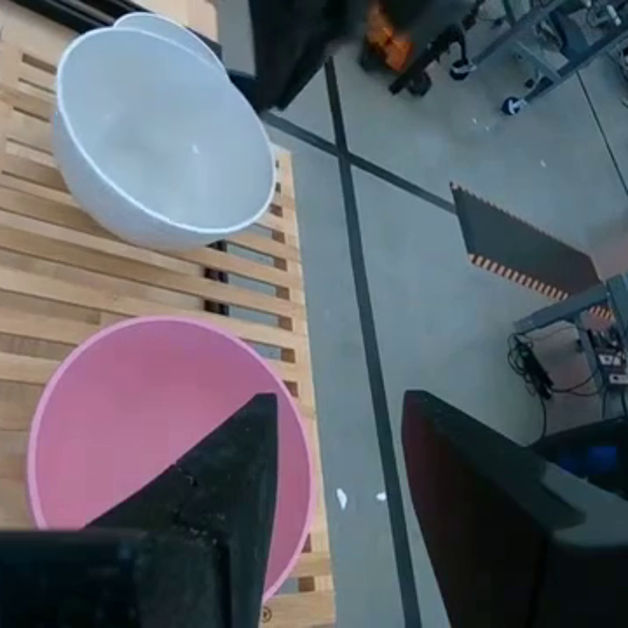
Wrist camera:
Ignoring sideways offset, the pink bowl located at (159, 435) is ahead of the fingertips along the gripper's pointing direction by 173 mm.
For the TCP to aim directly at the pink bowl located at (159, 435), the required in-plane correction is 80 mm left and 115 mm down.
